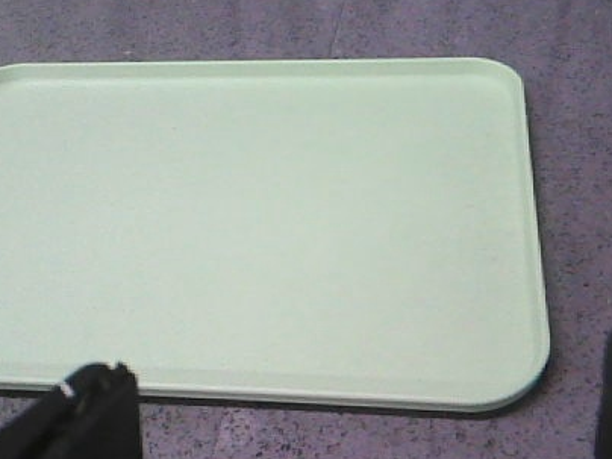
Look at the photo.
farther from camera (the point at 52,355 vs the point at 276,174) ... the point at 276,174
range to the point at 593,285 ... 340 millimetres
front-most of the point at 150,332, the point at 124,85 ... the point at 150,332
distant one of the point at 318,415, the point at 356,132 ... the point at 356,132
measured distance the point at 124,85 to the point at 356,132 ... 175 millimetres
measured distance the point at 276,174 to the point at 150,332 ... 120 millimetres
